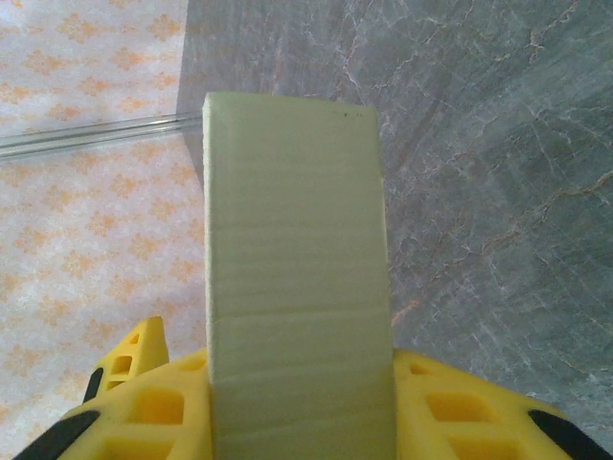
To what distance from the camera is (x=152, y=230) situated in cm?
80.7

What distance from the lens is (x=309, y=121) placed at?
0.085 m

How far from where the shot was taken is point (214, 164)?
0.255ft

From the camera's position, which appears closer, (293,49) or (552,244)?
(552,244)

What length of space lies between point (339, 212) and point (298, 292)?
0.78 inches

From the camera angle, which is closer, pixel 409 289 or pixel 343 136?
pixel 343 136

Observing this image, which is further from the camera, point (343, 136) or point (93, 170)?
point (93, 170)

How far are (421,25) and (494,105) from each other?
2.71 inches

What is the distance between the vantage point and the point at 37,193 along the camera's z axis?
0.742 metres

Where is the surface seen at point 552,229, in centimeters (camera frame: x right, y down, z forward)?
(12.2, 0.1, 18.7)

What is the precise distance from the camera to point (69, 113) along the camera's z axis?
73.1 centimetres

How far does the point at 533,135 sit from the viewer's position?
0.183m

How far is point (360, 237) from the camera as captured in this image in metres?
0.084

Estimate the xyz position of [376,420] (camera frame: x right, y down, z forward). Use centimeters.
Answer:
(1.4, 4.2, 8.1)

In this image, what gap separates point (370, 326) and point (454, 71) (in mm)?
182

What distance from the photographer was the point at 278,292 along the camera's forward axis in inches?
3.05
